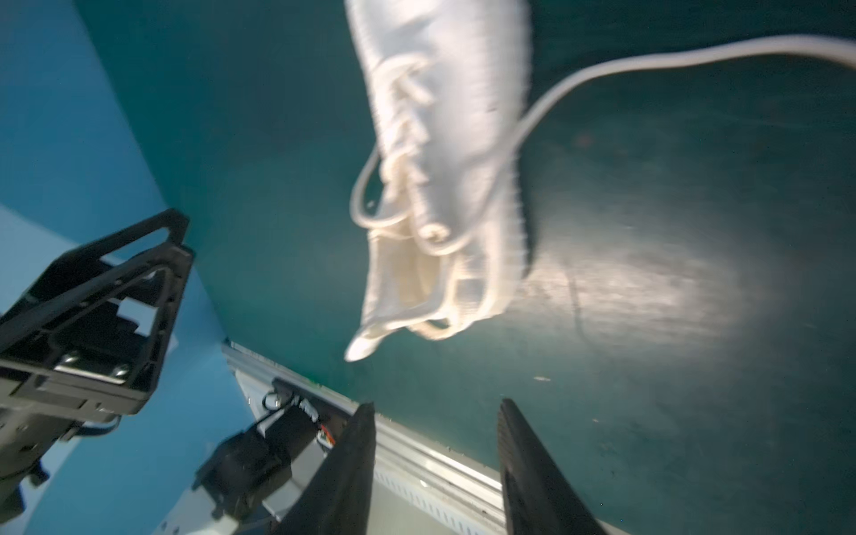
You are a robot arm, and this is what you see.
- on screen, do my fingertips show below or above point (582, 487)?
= above
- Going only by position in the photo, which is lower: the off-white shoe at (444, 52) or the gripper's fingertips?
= the gripper's fingertips
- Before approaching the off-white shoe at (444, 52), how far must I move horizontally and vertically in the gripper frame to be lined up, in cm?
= 0.8 to the right, 10.0 up
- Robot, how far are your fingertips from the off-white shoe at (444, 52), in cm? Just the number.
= 14.7
